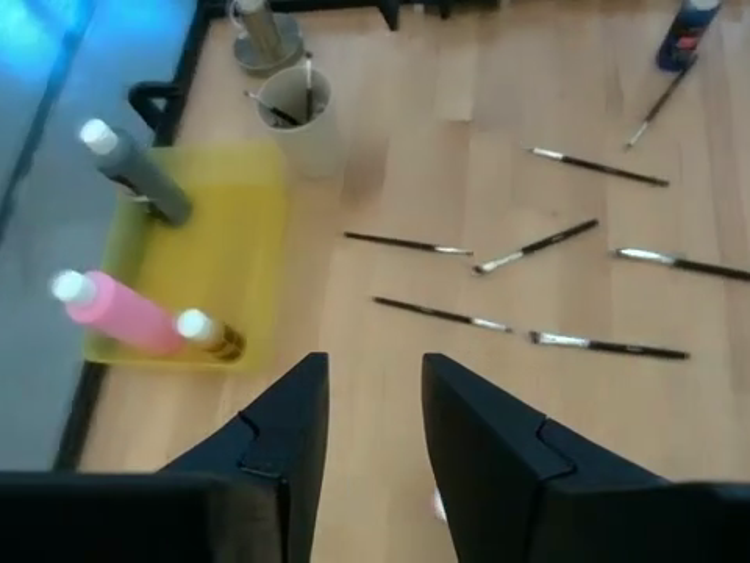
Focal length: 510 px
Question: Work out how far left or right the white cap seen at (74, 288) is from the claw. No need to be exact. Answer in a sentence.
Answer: The sideways correction needed to align the end effector with the white cap seen at (74, 288) is 22 cm left.

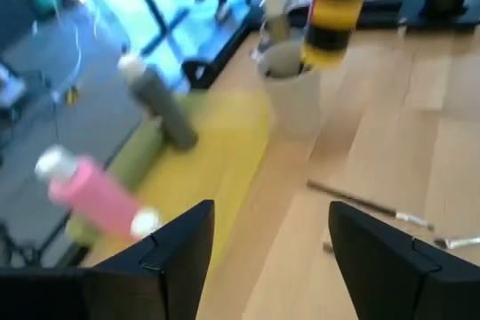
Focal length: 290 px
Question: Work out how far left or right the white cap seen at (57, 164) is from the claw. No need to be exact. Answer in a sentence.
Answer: The sideways correction needed to align the end effector with the white cap seen at (57, 164) is 19 cm left.

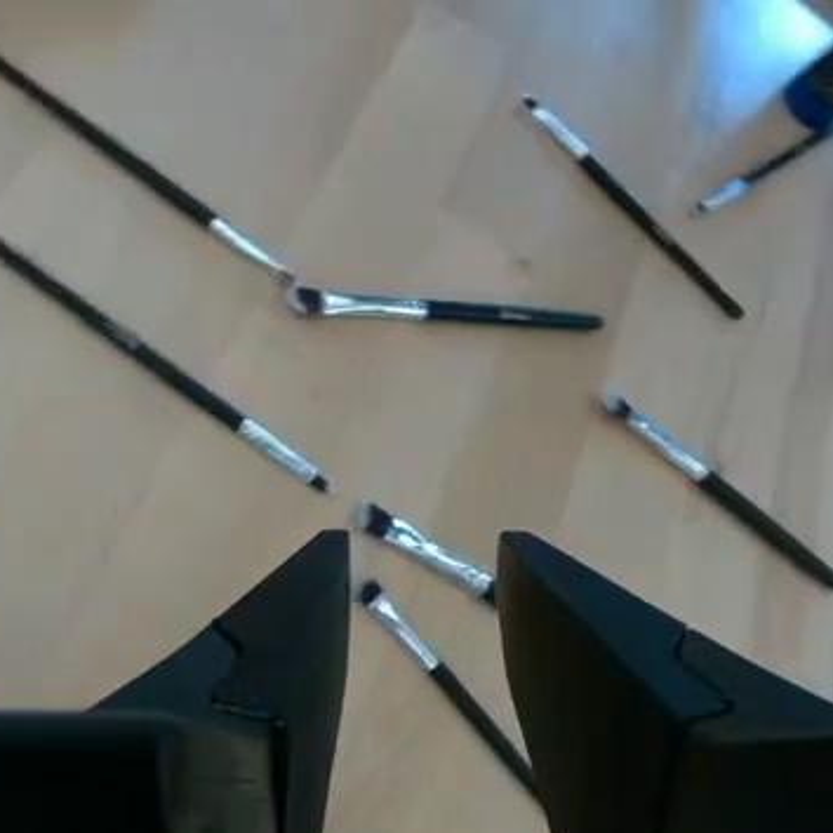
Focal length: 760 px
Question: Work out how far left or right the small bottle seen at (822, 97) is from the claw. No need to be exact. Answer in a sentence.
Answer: The sideways correction needed to align the end effector with the small bottle seen at (822, 97) is 24 cm right.

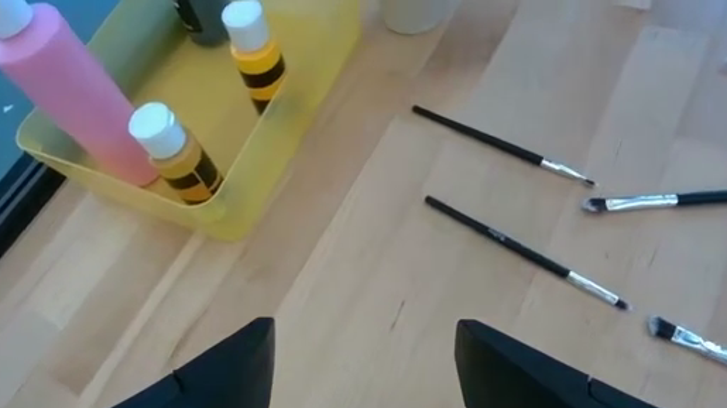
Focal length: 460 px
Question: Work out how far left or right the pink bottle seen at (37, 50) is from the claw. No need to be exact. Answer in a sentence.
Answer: The sideways correction needed to align the end effector with the pink bottle seen at (37, 50) is 18 cm left.

